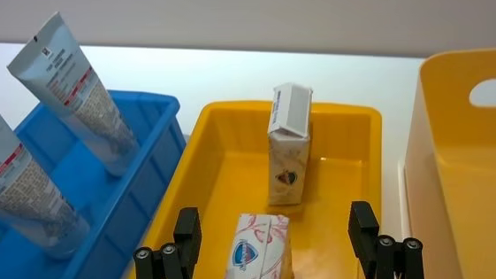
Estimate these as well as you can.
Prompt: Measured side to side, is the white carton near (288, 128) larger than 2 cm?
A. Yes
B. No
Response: A.

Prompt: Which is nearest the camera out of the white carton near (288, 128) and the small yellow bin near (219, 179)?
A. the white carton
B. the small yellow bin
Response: A.

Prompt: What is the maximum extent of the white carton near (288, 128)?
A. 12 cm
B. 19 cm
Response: A.

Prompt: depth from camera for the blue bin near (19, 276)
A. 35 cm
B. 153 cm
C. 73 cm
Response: A.

